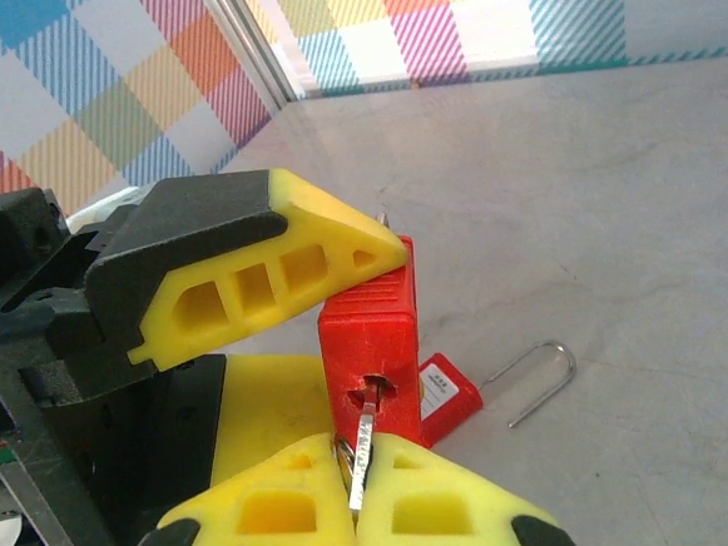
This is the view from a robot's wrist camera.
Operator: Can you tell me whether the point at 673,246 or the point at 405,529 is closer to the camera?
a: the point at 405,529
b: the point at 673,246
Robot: a
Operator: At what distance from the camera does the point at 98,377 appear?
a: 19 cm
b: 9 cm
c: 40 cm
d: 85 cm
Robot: b
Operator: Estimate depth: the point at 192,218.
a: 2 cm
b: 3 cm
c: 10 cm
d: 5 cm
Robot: c
